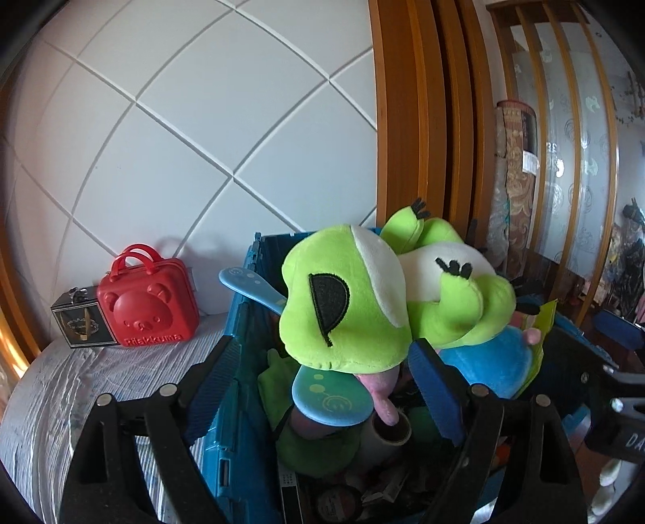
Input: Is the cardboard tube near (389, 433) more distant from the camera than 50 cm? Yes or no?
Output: no
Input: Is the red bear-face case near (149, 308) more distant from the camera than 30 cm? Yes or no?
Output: yes
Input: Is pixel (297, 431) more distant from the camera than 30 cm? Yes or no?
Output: no
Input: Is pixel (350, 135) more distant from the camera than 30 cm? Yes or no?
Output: yes
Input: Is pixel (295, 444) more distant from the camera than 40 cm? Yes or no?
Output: no
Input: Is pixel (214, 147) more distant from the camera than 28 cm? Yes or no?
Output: yes
